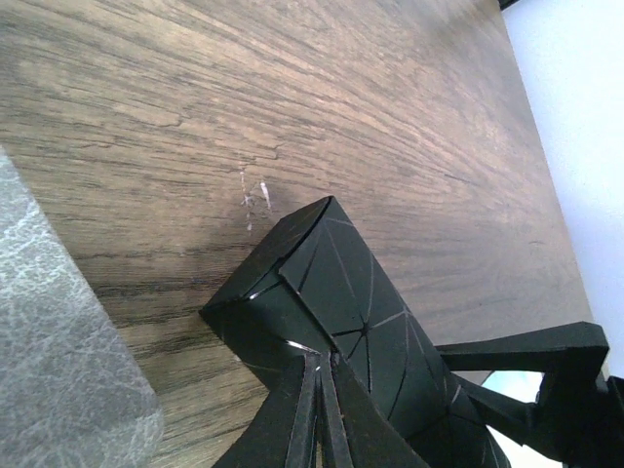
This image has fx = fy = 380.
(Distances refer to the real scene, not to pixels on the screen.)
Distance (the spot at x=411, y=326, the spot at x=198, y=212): 8.9 cm
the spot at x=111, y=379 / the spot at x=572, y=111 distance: 77.4 cm
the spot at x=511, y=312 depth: 32.8 cm
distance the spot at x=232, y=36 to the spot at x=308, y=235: 10.6 cm
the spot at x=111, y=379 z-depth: 7.0 cm
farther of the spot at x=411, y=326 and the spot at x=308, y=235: the spot at x=411, y=326
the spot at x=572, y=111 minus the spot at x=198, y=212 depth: 50.5 cm
